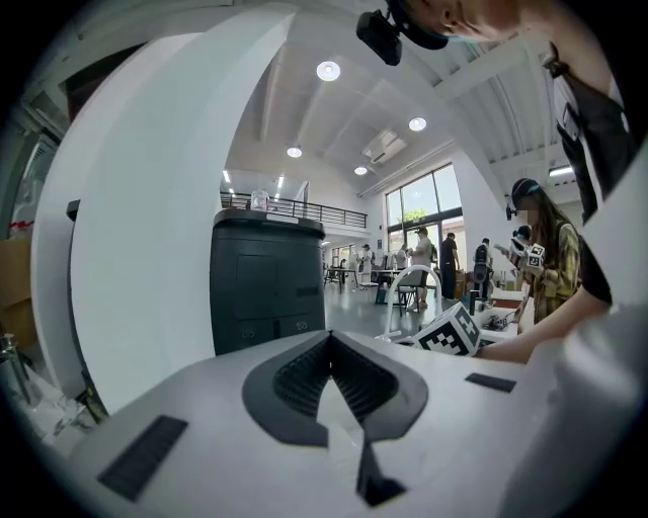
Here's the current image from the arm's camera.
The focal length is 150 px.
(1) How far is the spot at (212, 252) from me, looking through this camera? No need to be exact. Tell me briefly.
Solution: The camera is 515 millimeters from the spot at (212, 252).
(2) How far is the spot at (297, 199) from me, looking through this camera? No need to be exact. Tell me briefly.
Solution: The camera is 5951 millimeters from the spot at (297, 199).
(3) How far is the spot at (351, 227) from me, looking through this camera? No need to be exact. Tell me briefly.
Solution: The camera is 6397 millimeters from the spot at (351, 227).
